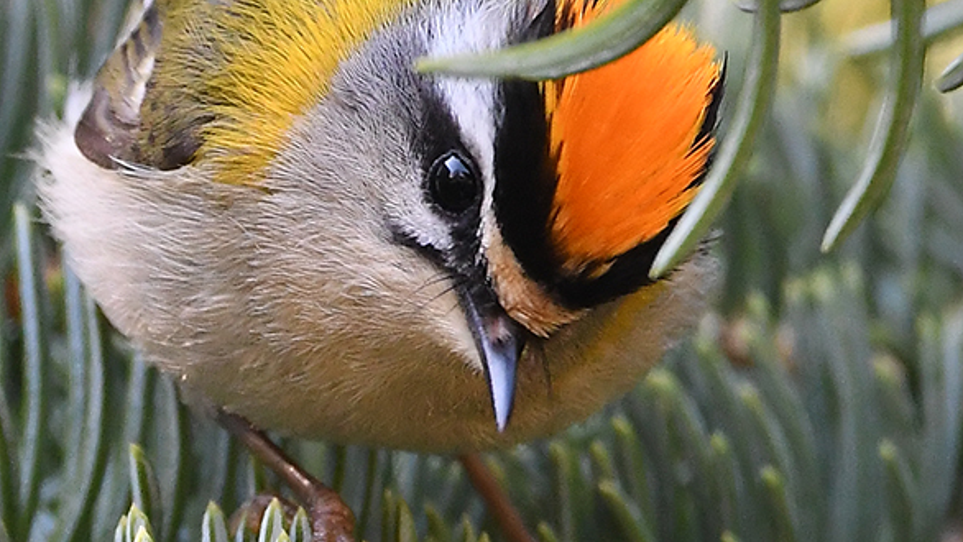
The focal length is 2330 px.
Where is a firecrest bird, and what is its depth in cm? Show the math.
Position in the image: (372, 181)
Edges: (122, 43), (668, 345)
Span in pixels = √((668 − 122)² + (345 − 43)²) = 624 px
True span ≈ 4.7 cm
Depth = focal length × true span ÷ span in pixels = 2330 × 4.7 ÷ 624 = 17.5 cm
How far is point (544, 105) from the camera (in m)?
0.157
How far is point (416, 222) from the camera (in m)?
0.175
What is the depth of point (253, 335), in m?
0.176
